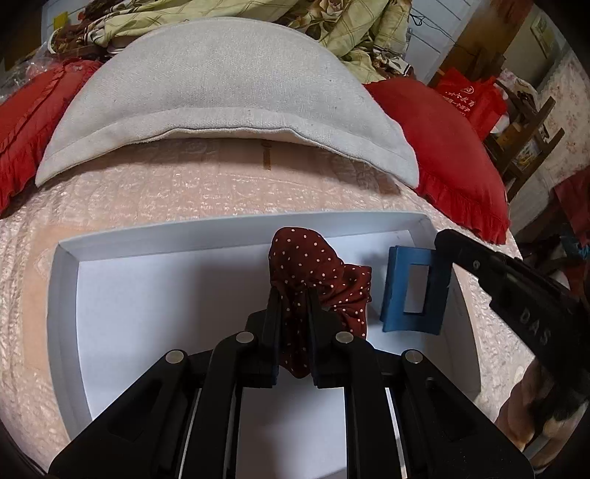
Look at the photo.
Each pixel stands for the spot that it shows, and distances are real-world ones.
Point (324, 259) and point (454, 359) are 19 cm apart.
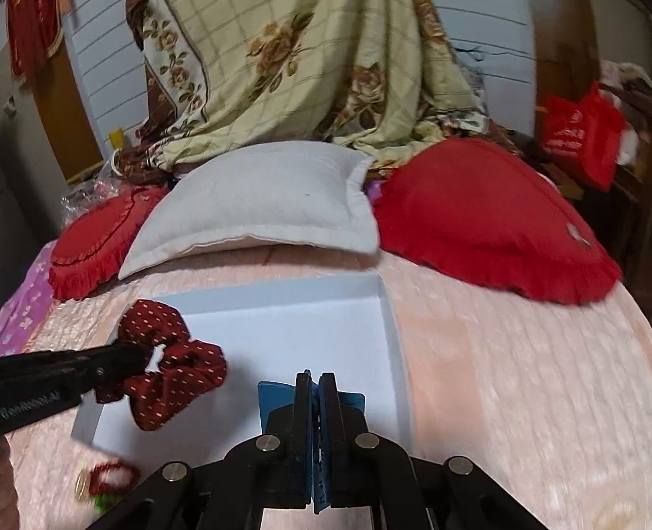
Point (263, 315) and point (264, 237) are 9 cm apart.
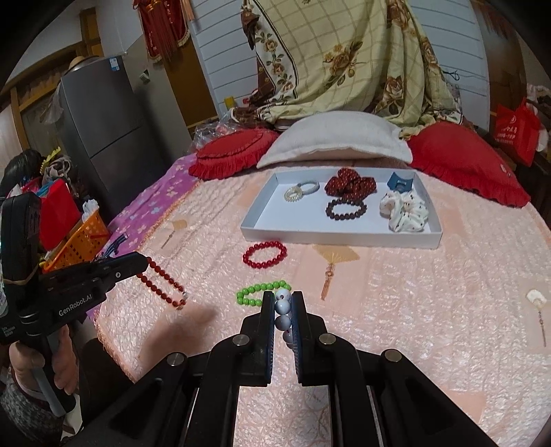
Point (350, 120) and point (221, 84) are 111 cm apart.
